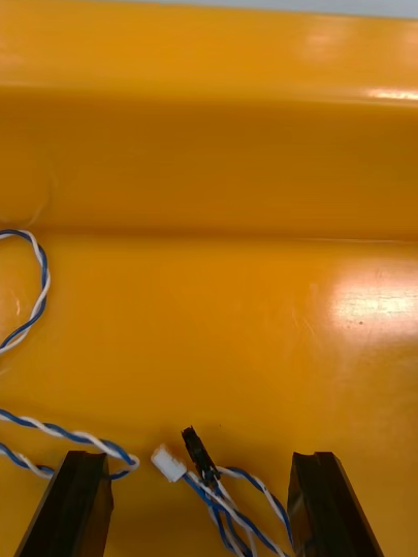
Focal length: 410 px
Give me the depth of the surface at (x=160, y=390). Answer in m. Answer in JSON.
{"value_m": 0.112}
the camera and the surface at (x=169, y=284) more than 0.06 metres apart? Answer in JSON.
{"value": true}
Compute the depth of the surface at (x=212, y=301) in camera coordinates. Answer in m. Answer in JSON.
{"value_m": 0.117}
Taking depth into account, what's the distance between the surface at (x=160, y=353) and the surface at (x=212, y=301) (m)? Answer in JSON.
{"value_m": 0.020}
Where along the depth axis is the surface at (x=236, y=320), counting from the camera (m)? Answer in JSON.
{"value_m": 0.117}
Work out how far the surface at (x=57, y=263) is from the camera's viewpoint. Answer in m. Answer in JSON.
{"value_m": 0.114}
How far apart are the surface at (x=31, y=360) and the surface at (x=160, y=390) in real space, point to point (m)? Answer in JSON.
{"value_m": 0.036}
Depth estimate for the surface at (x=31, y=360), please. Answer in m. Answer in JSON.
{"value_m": 0.110}
